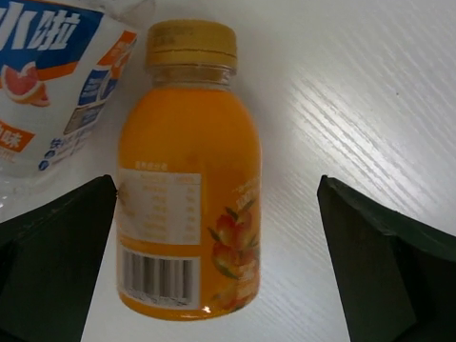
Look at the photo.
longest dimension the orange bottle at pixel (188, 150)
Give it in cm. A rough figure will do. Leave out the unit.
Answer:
12
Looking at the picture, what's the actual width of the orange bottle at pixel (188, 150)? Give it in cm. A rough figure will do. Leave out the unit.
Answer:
6
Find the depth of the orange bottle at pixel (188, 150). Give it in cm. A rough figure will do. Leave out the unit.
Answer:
13
